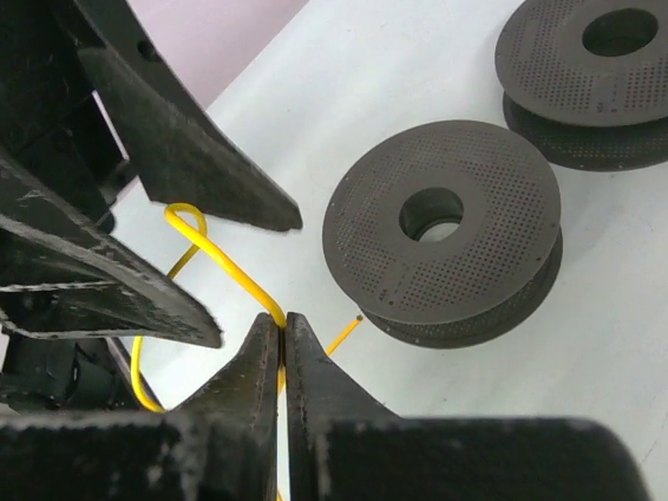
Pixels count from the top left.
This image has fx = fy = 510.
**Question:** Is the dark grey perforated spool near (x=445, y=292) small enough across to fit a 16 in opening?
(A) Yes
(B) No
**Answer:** A

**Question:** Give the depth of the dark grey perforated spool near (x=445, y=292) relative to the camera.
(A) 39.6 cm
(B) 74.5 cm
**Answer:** A

